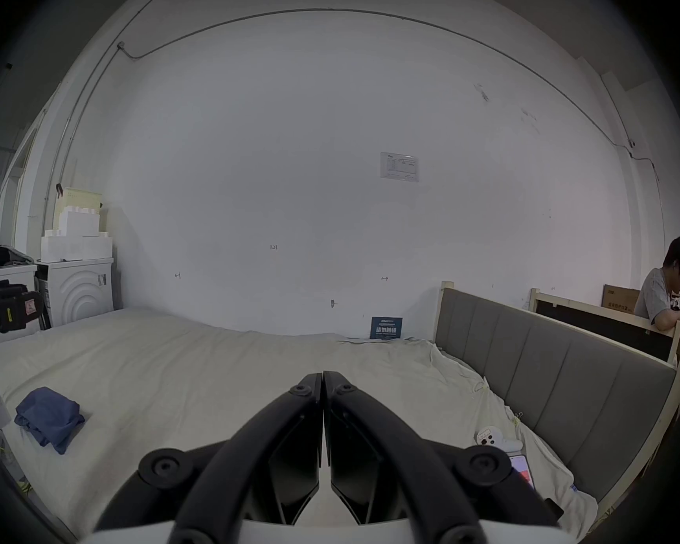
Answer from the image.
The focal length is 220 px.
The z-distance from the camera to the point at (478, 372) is 0.666 meters.
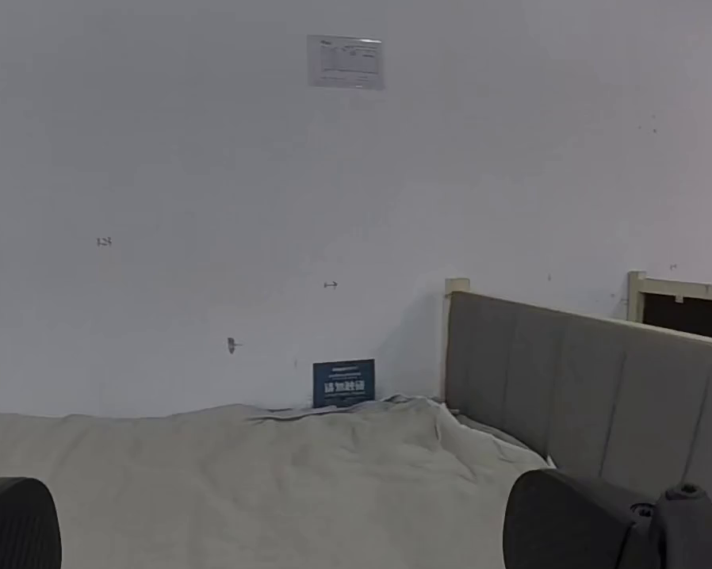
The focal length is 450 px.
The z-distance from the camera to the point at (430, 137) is 1.270 meters.
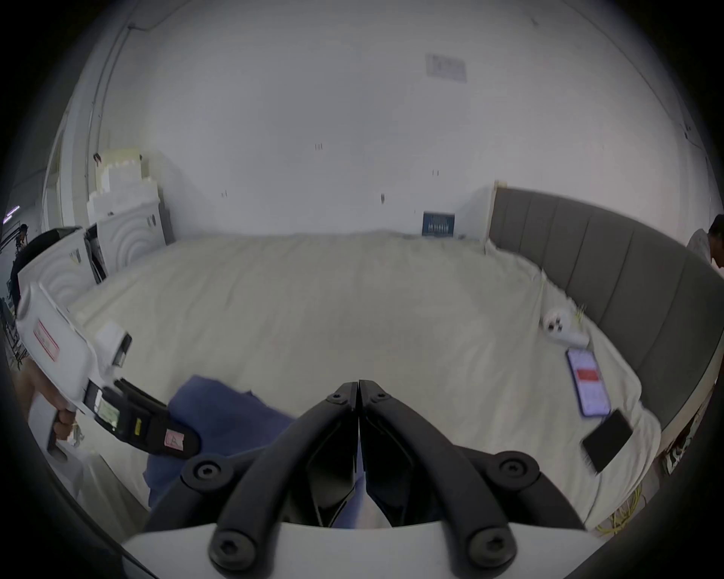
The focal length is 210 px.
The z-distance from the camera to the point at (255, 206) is 1.114 meters.
